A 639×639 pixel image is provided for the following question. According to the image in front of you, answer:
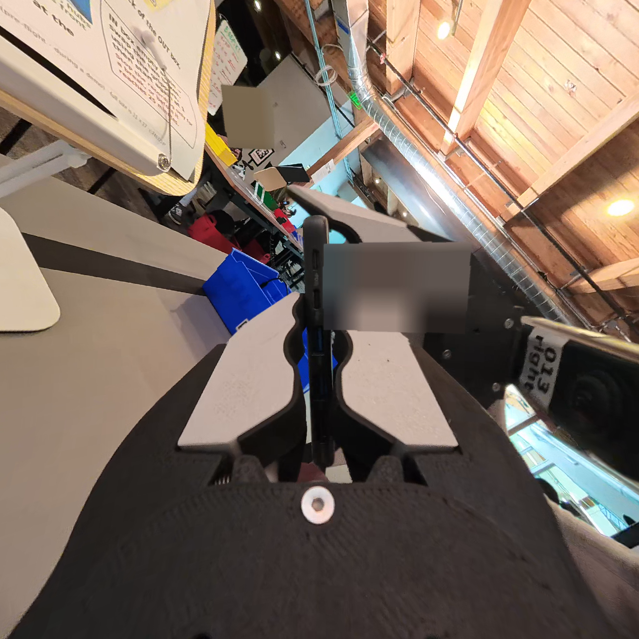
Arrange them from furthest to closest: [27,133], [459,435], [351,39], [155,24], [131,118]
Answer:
[351,39]
[27,133]
[155,24]
[131,118]
[459,435]

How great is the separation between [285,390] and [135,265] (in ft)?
1.420

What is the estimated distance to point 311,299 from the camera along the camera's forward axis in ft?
0.395

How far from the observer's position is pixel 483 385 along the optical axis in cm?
16.4

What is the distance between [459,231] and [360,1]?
2.923 m

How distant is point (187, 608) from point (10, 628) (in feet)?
0.669

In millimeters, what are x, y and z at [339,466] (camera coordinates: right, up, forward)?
(40, -291, 530)

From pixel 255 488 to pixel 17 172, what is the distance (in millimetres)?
319

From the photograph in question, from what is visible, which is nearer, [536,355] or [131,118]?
[536,355]

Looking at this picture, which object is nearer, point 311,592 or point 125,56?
point 311,592

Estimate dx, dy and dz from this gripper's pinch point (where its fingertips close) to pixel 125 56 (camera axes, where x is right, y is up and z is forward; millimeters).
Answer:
(-137, 174, 46)

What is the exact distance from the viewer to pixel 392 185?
171.32 inches

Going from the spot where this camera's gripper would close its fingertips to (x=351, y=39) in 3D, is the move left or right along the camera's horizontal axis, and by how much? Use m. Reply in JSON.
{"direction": "right", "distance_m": 0.374}

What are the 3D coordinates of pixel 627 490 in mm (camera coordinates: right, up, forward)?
(4566, -2526, 3970)

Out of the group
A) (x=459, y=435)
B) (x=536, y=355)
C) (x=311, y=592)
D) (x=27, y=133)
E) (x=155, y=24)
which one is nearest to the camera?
(x=311, y=592)

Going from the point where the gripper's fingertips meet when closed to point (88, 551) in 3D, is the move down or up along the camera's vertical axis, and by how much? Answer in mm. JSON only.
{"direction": "down", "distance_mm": 51}

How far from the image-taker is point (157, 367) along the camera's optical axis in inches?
12.41

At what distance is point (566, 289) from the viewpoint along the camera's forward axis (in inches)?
135.45

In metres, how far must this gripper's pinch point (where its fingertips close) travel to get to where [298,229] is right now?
3.939

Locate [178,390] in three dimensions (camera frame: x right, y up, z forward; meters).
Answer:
(-0.040, -0.020, 0.076)

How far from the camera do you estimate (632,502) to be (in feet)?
12.854

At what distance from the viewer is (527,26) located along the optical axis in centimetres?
229.9

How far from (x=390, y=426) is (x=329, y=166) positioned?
16.513ft

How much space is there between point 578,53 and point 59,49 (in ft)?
11.625

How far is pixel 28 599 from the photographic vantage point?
0.476 feet

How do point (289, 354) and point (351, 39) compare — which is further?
point (351, 39)

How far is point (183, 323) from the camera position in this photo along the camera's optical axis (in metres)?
0.408
